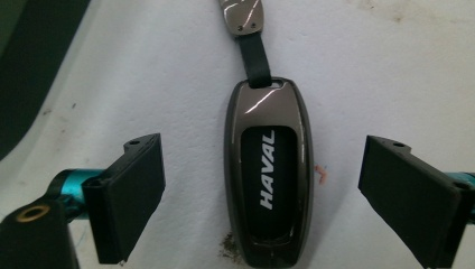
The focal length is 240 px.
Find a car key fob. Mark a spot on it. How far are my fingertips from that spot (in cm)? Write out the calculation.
Where the fingertips would meet: pixel (259, 148), depth ≈ 11.2 cm
Car key fob: pixel (268, 142), depth ≈ 12.0 cm
Forward = object depth - fingertip depth = 12.0 - 11.2 = 0.8 cm
Right of the fingertips ≈ 0.5 cm
Down from the fingertips ≈ -0.2 cm
Straight-line distance = sqrt(forward^2 + right^2 + down^2) = sqrt(0.8^2 + 0.5^2 + (-0.2)^2) = 1.0 cm
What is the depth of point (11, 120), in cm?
12.0
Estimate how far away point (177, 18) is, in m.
0.132
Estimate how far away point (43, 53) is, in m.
0.120
